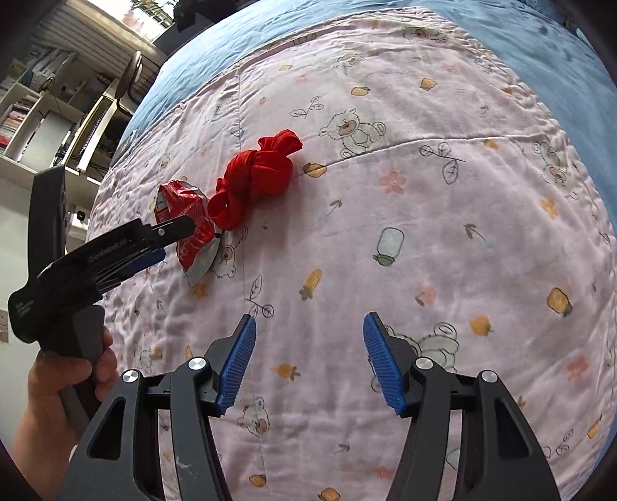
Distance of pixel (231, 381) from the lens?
The camera is 76mm from pixel (231, 381).
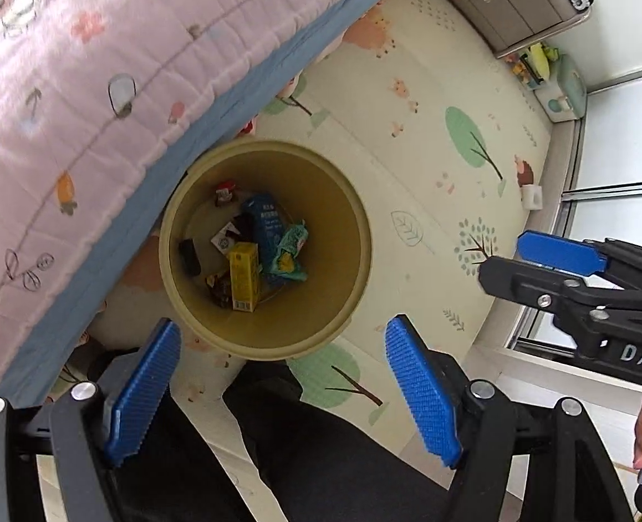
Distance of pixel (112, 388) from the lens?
The camera is 73mm from pixel (112, 388).
